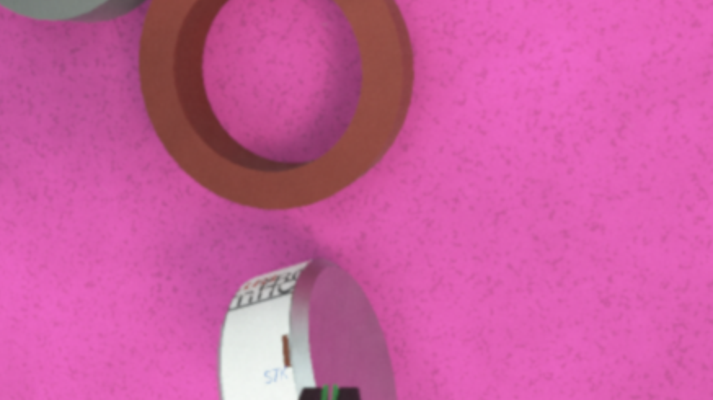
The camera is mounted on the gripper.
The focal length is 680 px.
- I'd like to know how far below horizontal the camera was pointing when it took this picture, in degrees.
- 71 deg.
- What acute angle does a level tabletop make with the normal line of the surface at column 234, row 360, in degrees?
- 53 deg.
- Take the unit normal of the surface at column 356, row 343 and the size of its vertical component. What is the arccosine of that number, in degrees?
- 90 deg.
